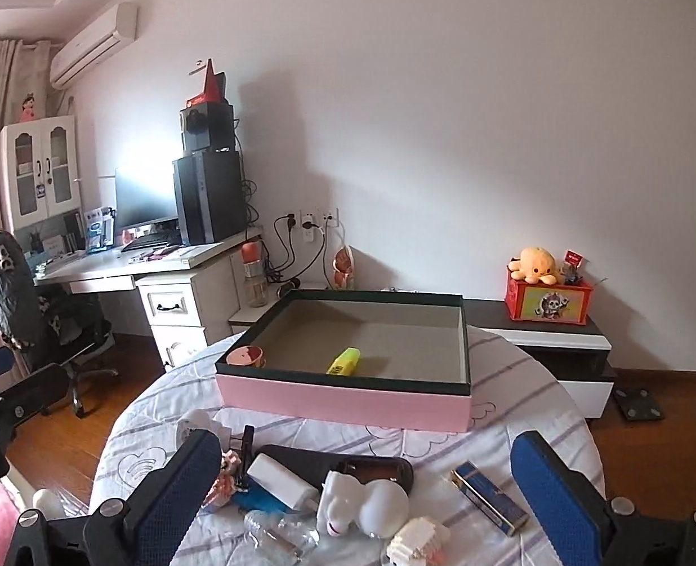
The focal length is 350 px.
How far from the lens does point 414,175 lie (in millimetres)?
1358

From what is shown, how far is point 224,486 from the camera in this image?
23.4 cm

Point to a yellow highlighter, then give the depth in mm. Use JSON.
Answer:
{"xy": [343, 361], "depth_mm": 420}

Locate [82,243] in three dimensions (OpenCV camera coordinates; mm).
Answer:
(-1845, -358, 1898)

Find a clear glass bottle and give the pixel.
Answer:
(283,539)

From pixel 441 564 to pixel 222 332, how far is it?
1.245 m

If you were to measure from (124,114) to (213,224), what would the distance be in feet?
3.950

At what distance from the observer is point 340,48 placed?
4.115ft

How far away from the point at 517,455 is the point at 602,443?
145.4cm

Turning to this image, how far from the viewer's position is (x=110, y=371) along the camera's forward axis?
65.72 inches

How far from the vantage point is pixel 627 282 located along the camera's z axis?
1217mm

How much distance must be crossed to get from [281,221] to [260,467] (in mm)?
1394

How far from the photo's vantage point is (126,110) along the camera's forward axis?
5.197 ft

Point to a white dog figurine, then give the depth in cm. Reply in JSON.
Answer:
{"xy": [365, 505], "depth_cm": 20.7}

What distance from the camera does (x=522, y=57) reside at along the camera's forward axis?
1.081m

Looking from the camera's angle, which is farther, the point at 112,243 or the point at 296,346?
the point at 112,243

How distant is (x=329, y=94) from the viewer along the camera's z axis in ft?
4.372

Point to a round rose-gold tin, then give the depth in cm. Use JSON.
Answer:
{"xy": [248, 356], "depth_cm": 38.3}

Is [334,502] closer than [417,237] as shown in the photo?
Yes

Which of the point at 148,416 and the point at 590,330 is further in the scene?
the point at 590,330

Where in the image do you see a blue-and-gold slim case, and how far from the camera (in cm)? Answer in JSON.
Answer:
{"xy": [489, 496], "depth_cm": 21.9}

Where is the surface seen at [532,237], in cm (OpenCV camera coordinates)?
(76.3, -21.5, 130.0)

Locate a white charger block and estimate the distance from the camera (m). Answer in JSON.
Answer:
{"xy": [280, 480], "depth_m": 0.231}
